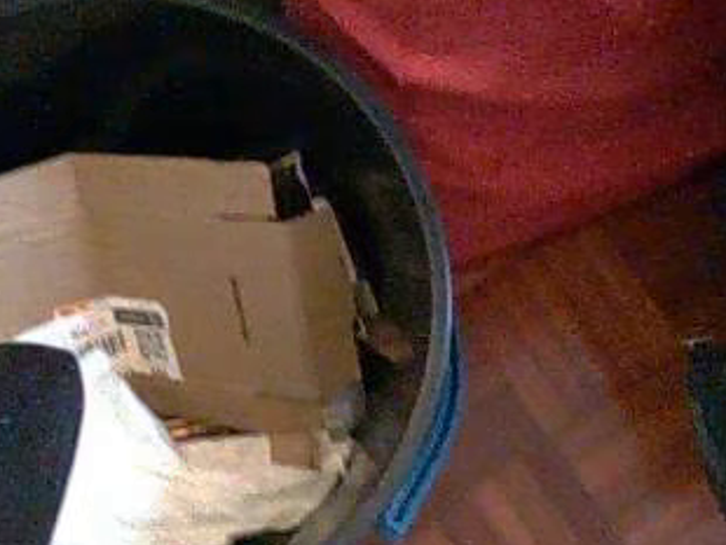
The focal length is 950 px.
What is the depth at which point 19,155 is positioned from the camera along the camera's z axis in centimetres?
50.0

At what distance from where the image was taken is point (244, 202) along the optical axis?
47.0 cm

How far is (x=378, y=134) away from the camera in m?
0.418

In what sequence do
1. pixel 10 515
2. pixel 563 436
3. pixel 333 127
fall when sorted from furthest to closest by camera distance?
pixel 563 436, pixel 333 127, pixel 10 515

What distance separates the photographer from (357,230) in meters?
0.477

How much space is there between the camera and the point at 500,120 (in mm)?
486

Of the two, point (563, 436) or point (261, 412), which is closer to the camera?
point (261, 412)

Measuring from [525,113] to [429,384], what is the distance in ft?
0.550

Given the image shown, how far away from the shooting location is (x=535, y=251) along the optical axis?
2.260 ft

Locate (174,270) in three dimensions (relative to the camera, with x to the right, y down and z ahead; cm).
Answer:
(-10.1, -0.1, 51.1)

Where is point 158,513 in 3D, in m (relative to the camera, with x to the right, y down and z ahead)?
(-0.101, 0.119, 0.462)

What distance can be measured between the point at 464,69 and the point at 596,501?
1.143 ft

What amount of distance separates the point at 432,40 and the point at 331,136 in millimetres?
66

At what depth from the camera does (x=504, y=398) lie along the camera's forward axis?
667 mm

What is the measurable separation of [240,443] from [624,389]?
302 millimetres

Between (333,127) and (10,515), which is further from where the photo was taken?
(333,127)

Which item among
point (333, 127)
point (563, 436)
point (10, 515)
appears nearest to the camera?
point (10, 515)

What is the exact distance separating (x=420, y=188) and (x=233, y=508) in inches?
7.41

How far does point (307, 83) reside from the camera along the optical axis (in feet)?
1.440

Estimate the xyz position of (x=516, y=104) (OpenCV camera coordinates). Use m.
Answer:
(0.075, -0.082, 0.473)

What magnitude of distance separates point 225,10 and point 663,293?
1.280ft

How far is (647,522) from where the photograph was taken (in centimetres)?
64.8

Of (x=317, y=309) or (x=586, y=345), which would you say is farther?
(x=586, y=345)
